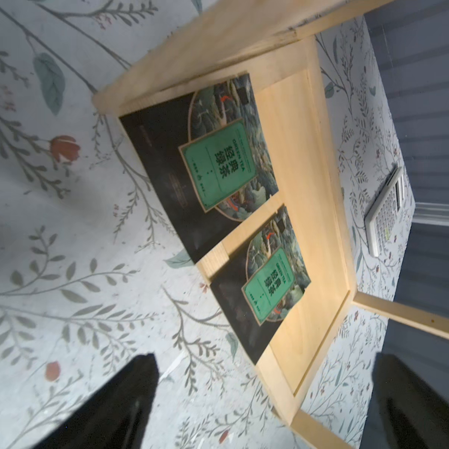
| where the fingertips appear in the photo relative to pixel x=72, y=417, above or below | Above |
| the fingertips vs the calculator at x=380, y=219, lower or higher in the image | Lower |
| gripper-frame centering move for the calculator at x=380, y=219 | Right by 19.8cm and down by 9.4cm |
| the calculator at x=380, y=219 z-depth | 41.8cm |
